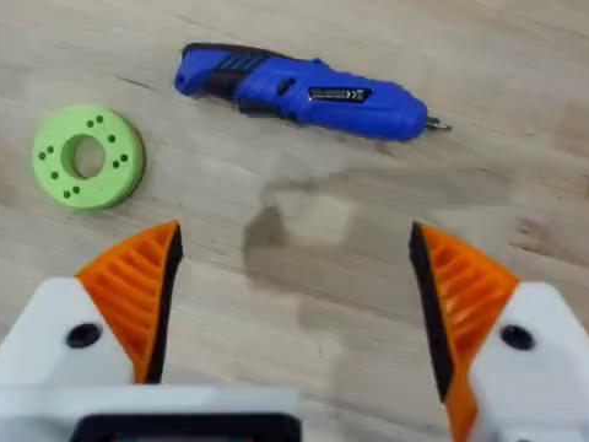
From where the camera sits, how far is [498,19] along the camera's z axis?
1.261 feet

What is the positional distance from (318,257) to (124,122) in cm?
20.2

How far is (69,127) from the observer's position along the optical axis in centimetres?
37.5

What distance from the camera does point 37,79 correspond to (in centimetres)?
39.3

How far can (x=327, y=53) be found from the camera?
1.273 ft

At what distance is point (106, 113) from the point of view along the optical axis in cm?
37.4

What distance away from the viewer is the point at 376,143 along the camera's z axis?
15.41 inches

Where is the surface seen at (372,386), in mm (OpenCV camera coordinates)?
(70, 148, 402)

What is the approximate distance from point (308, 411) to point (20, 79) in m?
0.391

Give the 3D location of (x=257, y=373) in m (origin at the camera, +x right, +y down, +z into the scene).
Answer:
(-0.034, 0.137, 0.403)

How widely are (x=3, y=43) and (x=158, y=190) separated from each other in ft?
0.618

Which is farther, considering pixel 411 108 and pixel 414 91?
pixel 414 91

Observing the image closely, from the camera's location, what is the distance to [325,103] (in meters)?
0.346

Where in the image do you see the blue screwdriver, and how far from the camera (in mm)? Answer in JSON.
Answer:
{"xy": [302, 91], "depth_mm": 347}

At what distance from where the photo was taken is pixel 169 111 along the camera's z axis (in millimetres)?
392

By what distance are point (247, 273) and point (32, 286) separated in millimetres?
193

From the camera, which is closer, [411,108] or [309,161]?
[411,108]
